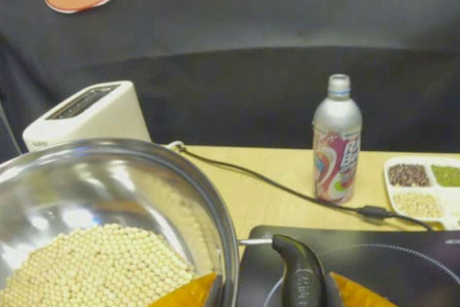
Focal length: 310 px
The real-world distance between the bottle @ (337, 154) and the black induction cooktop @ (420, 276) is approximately 20.7 cm.
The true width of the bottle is 6.3 cm.
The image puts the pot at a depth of 24.6 cm.
